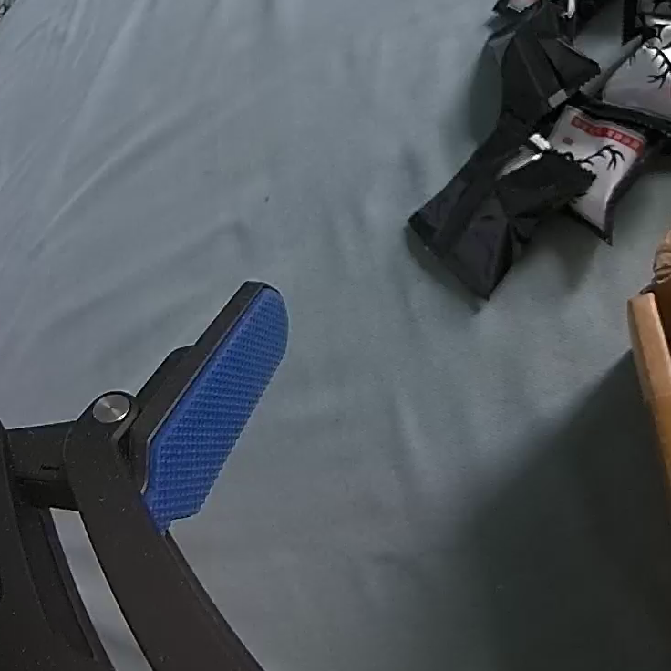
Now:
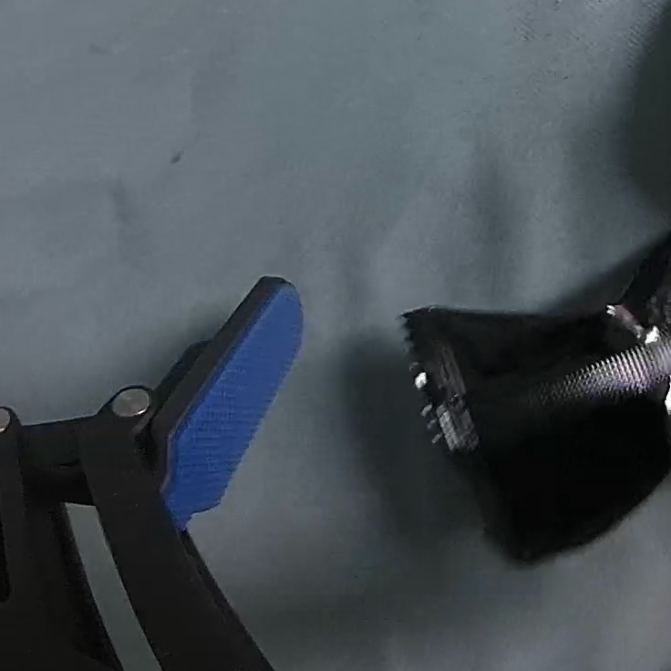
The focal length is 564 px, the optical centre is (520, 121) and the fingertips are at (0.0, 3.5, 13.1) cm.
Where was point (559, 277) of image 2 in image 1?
[444, 179]
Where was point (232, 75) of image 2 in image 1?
[286, 158]
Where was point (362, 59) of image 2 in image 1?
[344, 132]
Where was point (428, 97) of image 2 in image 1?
[376, 134]
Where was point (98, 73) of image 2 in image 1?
[212, 183]
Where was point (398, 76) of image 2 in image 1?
[362, 132]
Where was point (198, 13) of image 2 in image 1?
[260, 140]
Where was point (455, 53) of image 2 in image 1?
[384, 114]
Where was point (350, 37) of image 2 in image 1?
[337, 125]
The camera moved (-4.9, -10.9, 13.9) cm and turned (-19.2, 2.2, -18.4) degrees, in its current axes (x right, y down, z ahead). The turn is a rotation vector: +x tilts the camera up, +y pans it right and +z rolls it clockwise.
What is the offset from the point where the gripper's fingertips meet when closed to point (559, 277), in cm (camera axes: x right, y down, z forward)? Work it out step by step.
Match in image 1: (444, 179)
Lens distortion: small
With the camera's turn undone = (444, 179) rotated by (19.2, -2.2, 18.4) degrees = (436, -42)
Disparity in y = -42 - 277 = -319 px
Pixels from centre = -42 - 121 = -163 px
Depth = (focal length * move down - pixels from centre * move ahead) / disparity = (564 * (-10.9) - (-163) * 13.9) / (-319) = (-6147.6 - (-2265.7)) / (-319) = -3881.9 / (-319) = 12.2 cm
Right of the camera = (x - centre x) * depth / focal length = (559 - 520) * 12.2 / 564 = 0.8 cm
Down from the camera = (y - centre y) * depth / focal length = (277 - 121) * 12.2 / 564 = 3.4 cm
Offset = (right, down, depth) - fingertips = (0.8, 3.4, 12.2) - (0.0, 3.5, 13.1) = (0.8, -0.1, -0.9) cm
Between the fingers? yes
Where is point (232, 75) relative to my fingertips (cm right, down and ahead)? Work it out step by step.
Match in image 1: (286, 158)
Lens distortion: large, but it has little effect on this depth
With the camera's turn undone = (286, 158) rotated by (19.2, -2.2, 18.4) degrees = (278, -120)
Disparity in y = -120 - 75 = -195 px
Pixels from centre = -120 - 121 = -241 px
Depth = (focal length * move down - pixels from centre * move ahead) / disparity = (564 * (-10.9) - (-241) * 13.9) / (-195) = (-6147.6 - (-3349.9)) / (-195) = -2797.7 / (-195) = 14.3 cm
Right of the camera: about -8.0 cm
Down from the camera: about -1.3 cm
Offset = (right, down, depth) - fingertips = (-8.0, -1.3, 14.3) - (0.0, 3.5, 13.1) = (-8.0, -4.8, 1.2) cm
Between the fingers? no
